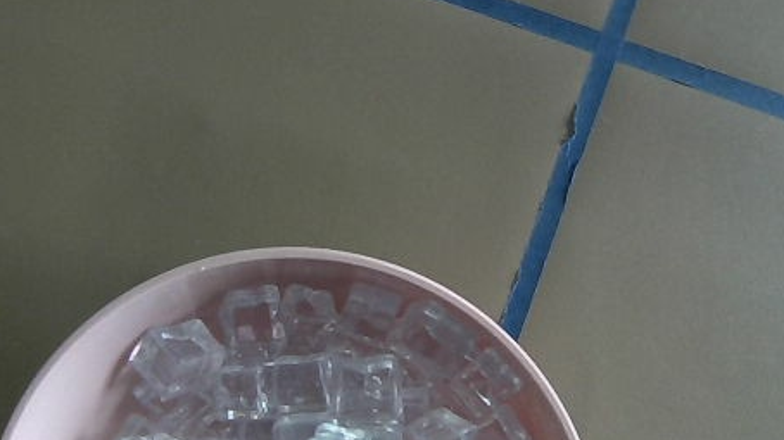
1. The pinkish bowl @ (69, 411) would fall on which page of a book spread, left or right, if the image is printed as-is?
Left.
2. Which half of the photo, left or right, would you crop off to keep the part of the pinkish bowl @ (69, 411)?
Right.
